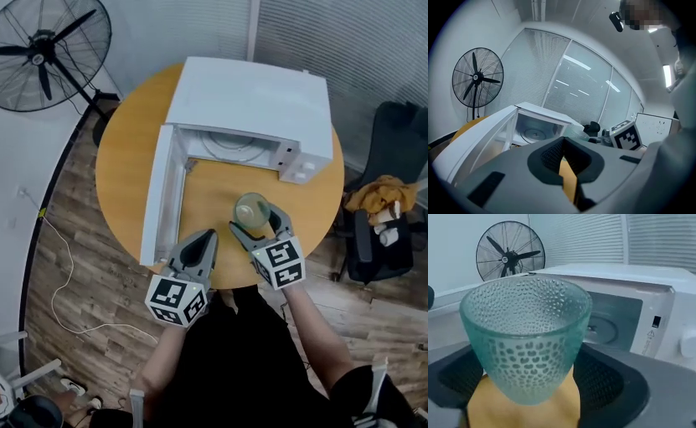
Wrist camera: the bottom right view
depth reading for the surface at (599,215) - 65.6cm
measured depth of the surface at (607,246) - 74.2cm
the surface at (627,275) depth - 24.9cm
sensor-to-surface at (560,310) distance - 10.3cm
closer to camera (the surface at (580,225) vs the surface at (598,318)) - The surface at (598,318)
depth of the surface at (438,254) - 75.4cm
